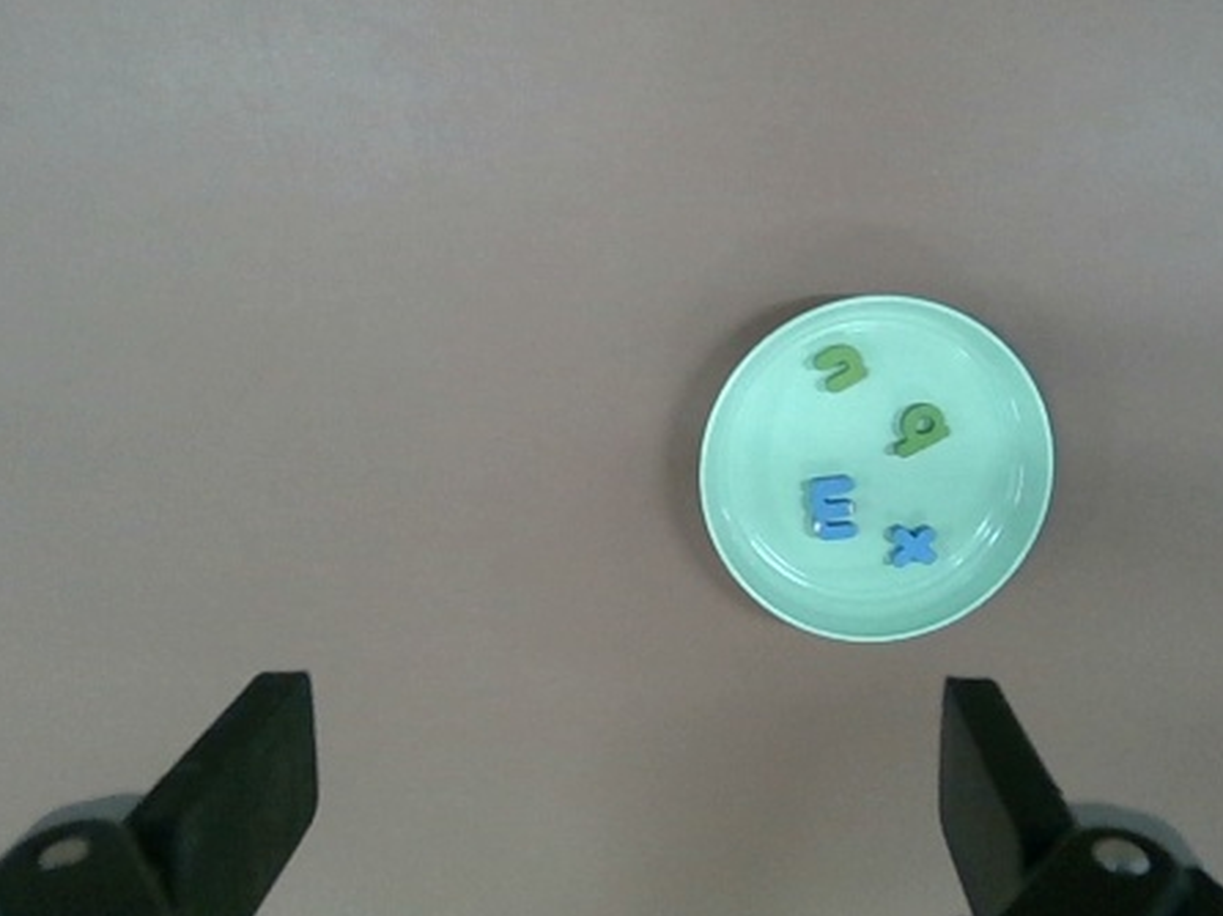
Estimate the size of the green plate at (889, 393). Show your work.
Actual span ≈ 19.9 cm
Edge pixels: (700, 468), (1051, 468)
Span in pixels = 1051 − 700 = 351 px
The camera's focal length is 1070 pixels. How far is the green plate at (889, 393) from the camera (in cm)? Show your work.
Depth = focal length × actual span ÷ span in pixels = 1070 × 19.9 ÷ 351 = 60.7 cm
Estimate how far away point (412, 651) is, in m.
0.625
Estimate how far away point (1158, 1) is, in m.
0.591
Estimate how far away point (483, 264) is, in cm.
59.4
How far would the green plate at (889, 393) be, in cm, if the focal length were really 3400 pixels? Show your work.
Depth = focal length × actual span ÷ span in pixels = 3400 × 19.9 ÷ 351 = 192.8 cm
